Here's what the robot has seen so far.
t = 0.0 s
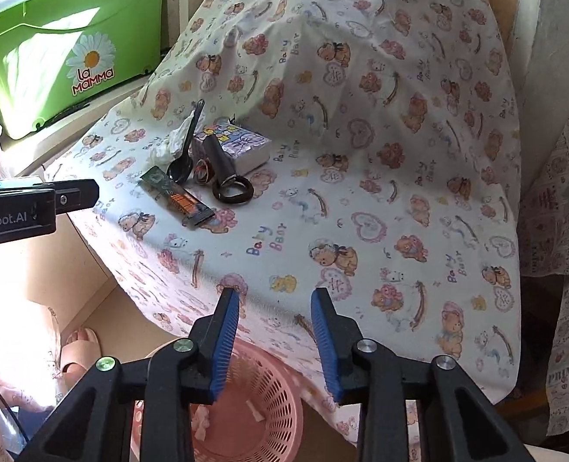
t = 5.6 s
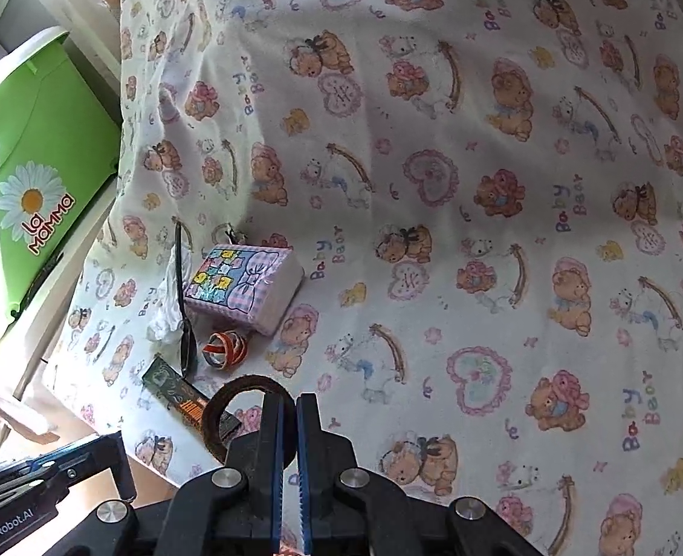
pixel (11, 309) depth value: 36.2 cm
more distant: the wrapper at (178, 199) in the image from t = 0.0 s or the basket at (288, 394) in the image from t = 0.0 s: The basket
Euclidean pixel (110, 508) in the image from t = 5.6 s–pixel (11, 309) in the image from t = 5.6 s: 51.2 cm
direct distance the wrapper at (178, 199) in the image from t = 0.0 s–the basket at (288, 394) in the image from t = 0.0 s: 28.4 cm
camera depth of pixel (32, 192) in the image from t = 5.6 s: 37.1 cm
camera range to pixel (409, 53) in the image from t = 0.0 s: 23.5 cm
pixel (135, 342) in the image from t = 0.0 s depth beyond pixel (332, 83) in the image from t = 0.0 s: 25.0 cm
